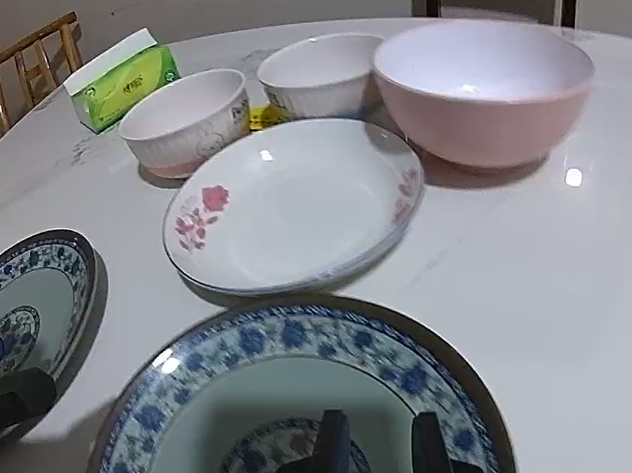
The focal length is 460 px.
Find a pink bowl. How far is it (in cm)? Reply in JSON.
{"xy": [475, 108], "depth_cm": 23.0}
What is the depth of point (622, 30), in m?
0.909
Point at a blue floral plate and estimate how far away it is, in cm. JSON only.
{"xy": [194, 440], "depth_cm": 20.7}
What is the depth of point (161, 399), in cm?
21.5
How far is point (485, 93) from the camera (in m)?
0.343
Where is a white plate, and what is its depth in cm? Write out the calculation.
Pixel: (299, 202)
Edges: (168, 254), (418, 159)
Size in pixels = √((418 - 168)² + (254 - 159)²) = 267 px
True size ≈ 16.9 cm
Distance = focal length × true size / size in pixels = 460 × 16.9 / 267 = 29.1 cm
